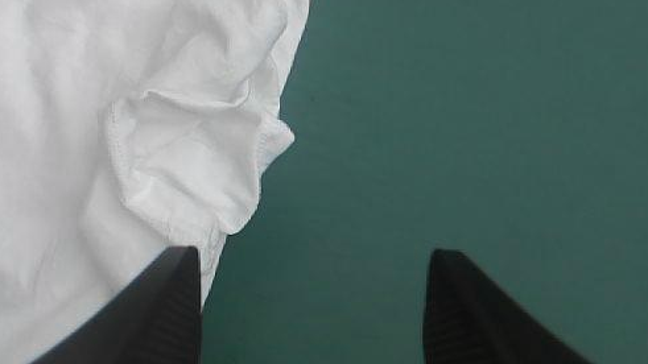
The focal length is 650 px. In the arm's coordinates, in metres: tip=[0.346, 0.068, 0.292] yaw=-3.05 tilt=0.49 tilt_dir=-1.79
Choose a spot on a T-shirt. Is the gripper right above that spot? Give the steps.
T-shirt: at (5, 102)
Spot straight below the gripper: (242, 231)
Gap right in the picture ≈ -0.113 m
Gap up in the picture ≈ 0.060 m
Picture right, in the arm's axes = (cos(yaw), sin(yaw)) = (cos(-3.05), sin(-3.05)) = (-0.996, -0.091)
Picture up, in the arm's axes = (-sin(yaw), cos(yaw)) = (0.091, -0.996)
Move = gap right · picture right + gap up · picture up = -0.113 · (-0.996, -0.091) + 0.060 · (0.091, -0.996) = (0.118, -0.049) m
Target = tip + move = (0.346, 0.068) + (0.118, -0.049) = (0.464, 0.019) m
Distance to move = √(0.118² + (-0.049)²) = 0.128 m
Lined up (within 0.02 m)? 0.128 ≥ 0.02, so no
